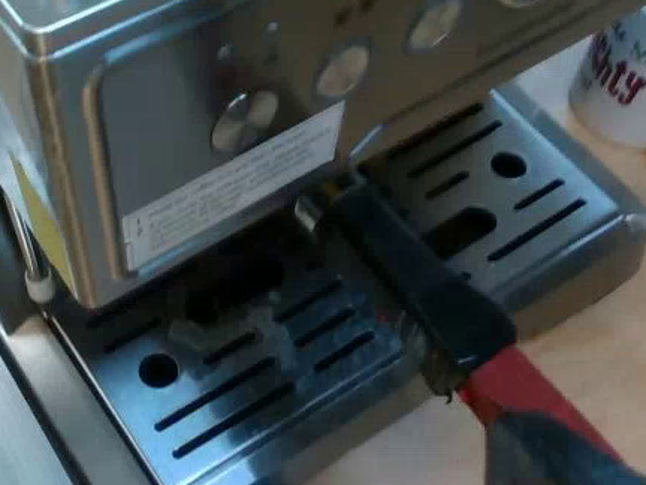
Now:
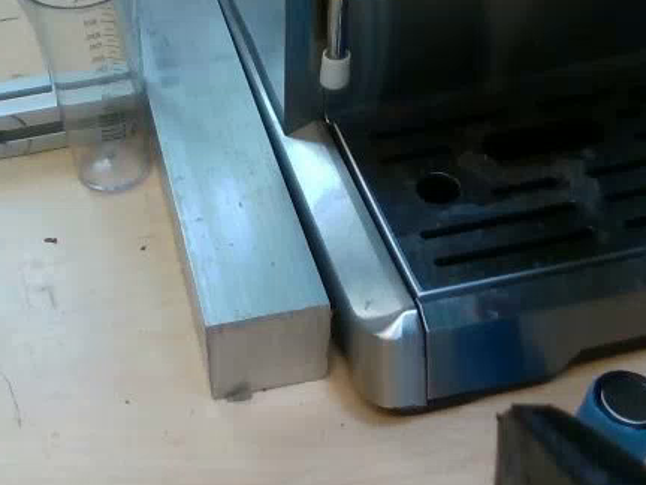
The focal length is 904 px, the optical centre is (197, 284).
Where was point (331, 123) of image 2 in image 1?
[48, 316]
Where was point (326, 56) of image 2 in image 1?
[28, 278]
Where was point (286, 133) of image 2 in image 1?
[8, 334]
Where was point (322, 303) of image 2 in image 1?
out of view
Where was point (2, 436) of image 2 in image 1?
out of view
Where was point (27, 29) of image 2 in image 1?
out of view
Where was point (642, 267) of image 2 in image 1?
[335, 409]
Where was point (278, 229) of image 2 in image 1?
[29, 453]
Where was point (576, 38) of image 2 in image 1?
hidden
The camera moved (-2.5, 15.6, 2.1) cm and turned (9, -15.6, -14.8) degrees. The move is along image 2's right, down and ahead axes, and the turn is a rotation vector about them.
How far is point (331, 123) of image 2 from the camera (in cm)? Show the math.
Same point in image 1: (48, 316)
Lens distortion: small
Without the rotation = (48, 316) rotated by (-9, 15.6, 14.8) degrees = (271, 451)
Parallax in y = 451 - 123 = 328 px
Pixels from centre = 451 - 284 = 167 px
Depth = (focal length · move down - pixels from centre · move ahead) / parallax = (904 · 15.6 - 167 · 2.1) / 328 = (14102.4 - 350.7) / 328 = 13751.7 / 328 = 41.9 cm
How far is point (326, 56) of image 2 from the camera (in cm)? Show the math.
Same point in image 1: (28, 278)
Lens distortion: small
Without the rotation = (28, 278) rotated by (-9, 15.6, 14.8) degrees = (262, 408)
Parallax in y = 408 - 56 = 352 px
Pixels from centre = 408 - 284 = 124 px
Depth = (focal length · move down - pixels from centre · move ahead) / parallax = (904 · 15.6 - 124 · 2.1) / 352 = (14102.4 - 260.4) / 352 = 13842 / 352 = 39.3 cm
